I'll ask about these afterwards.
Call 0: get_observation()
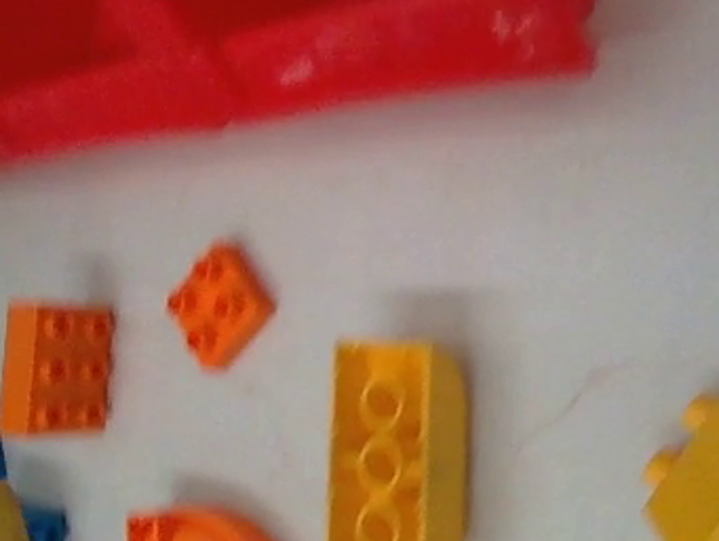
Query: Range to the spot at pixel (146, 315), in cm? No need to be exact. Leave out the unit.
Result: 31
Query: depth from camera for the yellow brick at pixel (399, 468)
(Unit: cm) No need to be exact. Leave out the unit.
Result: 21
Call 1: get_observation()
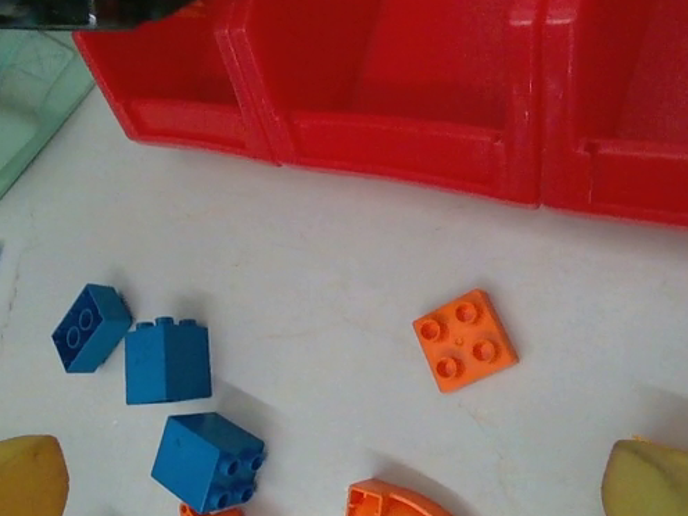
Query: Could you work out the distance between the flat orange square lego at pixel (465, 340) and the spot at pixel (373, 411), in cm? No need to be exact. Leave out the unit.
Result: 6
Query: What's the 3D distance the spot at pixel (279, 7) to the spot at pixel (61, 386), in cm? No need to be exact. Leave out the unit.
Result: 29
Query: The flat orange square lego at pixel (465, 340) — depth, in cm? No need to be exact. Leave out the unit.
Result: 21
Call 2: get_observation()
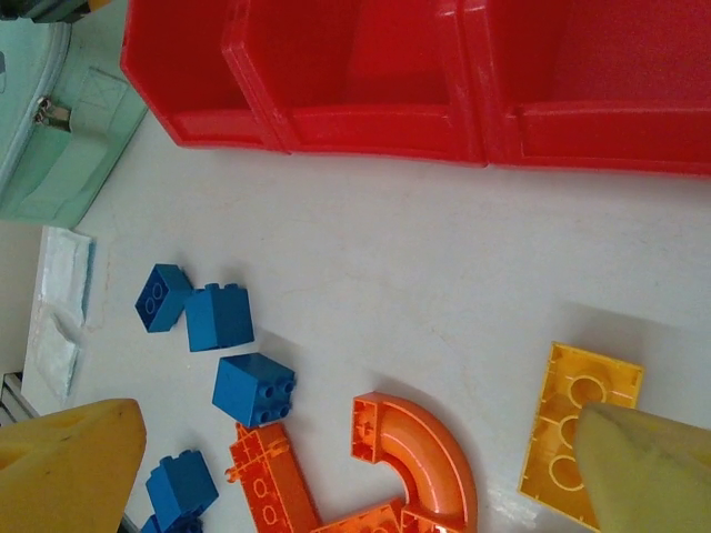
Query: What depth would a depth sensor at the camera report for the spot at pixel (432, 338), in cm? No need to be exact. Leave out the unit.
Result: 23
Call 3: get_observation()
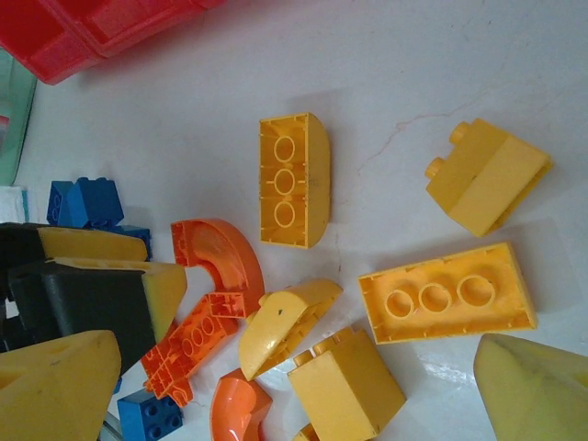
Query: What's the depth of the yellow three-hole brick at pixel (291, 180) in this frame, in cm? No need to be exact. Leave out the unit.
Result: 18
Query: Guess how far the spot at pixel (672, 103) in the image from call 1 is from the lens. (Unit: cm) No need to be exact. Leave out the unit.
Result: 20
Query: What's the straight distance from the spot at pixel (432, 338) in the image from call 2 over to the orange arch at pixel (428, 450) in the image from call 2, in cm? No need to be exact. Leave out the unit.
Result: 5
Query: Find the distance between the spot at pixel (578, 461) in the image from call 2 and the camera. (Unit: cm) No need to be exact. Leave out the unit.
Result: 9
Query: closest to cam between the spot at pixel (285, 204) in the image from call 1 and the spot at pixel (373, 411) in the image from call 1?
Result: spot at pixel (373, 411) in the image from call 1
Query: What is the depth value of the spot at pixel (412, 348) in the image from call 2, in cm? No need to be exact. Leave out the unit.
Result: 23
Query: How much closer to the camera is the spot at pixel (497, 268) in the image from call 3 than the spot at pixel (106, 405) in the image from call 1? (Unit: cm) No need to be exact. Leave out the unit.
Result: 20
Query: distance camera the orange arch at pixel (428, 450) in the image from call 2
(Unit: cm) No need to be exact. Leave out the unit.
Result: 21
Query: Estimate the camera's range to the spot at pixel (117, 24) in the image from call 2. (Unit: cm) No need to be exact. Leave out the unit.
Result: 36
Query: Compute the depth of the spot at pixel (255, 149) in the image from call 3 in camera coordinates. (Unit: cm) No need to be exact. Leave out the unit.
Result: 22
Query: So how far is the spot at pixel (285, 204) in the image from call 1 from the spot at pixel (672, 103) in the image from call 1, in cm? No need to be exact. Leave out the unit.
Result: 17
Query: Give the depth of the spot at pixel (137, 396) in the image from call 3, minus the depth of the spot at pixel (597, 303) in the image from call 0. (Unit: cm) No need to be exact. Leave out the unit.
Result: 8
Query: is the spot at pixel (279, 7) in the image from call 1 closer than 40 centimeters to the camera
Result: yes
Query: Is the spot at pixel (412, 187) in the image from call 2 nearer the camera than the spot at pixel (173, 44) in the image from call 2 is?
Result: yes
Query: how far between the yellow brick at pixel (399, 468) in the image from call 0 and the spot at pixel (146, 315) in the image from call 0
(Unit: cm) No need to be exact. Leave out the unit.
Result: 14
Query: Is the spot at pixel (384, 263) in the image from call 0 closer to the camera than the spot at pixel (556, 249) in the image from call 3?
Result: no
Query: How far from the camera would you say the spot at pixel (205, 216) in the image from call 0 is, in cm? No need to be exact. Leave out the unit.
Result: 30
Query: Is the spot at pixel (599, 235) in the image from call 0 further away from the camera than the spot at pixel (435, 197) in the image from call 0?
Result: no
